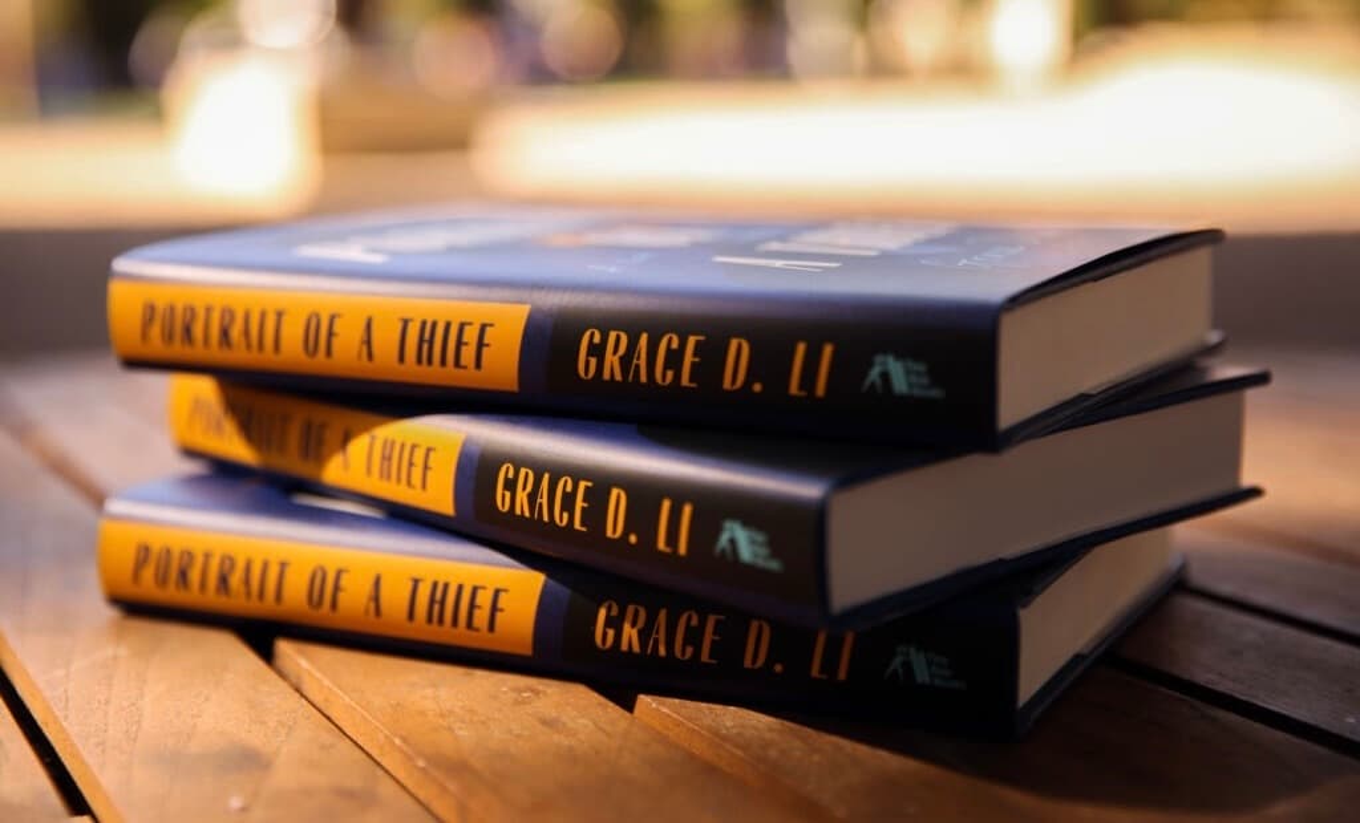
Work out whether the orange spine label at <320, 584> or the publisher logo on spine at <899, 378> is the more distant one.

The orange spine label

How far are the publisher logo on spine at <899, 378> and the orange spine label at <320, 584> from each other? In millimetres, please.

About 177 millimetres

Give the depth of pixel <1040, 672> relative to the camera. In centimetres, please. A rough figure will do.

About 53 centimetres

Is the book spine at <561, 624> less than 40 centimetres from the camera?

No

